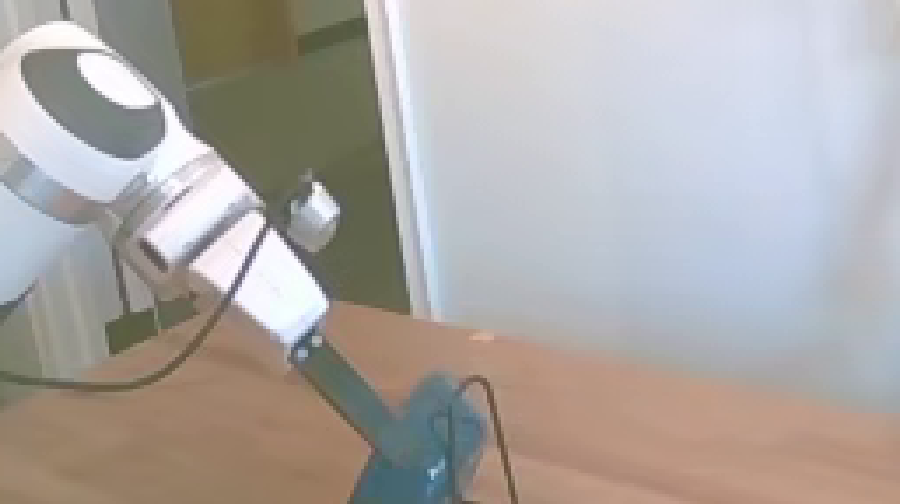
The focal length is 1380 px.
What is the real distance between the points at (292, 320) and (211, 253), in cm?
5.9
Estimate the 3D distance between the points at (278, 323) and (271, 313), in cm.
0.7
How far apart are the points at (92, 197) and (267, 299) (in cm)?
11.2
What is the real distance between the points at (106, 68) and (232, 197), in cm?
10.3
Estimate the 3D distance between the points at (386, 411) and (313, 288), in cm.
11.7
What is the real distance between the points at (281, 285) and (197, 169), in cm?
11.3
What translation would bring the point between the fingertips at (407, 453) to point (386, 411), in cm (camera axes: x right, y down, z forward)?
-1.3, -2.7, -0.7
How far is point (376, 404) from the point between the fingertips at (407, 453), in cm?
3.8
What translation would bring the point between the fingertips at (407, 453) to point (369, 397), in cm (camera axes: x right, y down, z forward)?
-2.3, -3.6, -0.9
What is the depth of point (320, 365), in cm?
83.2
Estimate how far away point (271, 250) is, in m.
0.77
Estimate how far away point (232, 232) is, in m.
0.78
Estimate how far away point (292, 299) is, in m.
0.76
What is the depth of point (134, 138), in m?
0.76
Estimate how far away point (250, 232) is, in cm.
77.3
